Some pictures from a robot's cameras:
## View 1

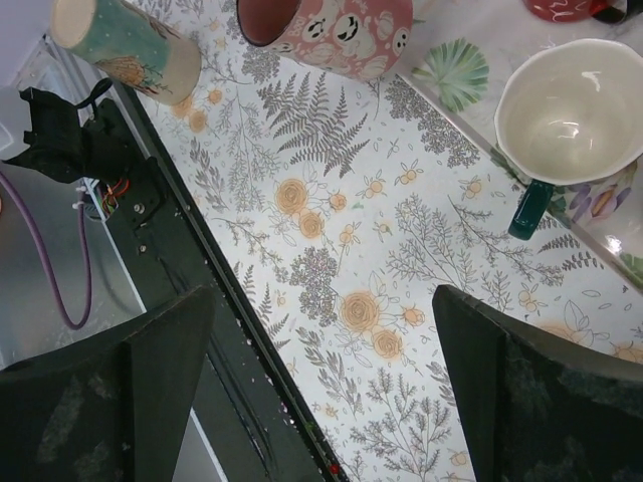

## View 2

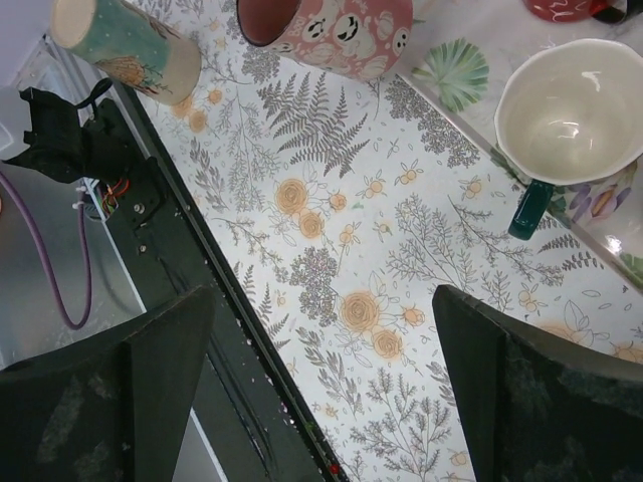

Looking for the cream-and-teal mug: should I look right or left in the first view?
Left
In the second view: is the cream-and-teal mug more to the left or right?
Left
